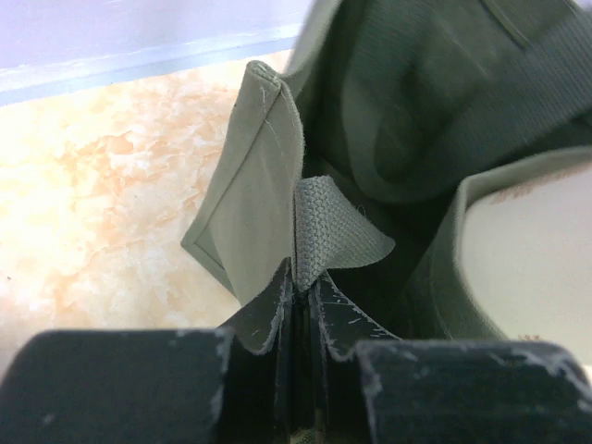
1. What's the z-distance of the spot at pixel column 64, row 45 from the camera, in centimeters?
40.0 centimeters or so.
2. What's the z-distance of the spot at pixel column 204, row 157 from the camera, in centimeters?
42.5 centimeters or so.
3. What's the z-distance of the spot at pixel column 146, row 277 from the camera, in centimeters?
36.8 centimeters or so.
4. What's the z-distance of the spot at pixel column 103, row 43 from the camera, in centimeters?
41.8 centimeters or so.
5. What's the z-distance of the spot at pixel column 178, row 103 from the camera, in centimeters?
43.8 centimeters or so.
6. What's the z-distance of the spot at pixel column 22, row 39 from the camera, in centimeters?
37.5 centimeters or so.
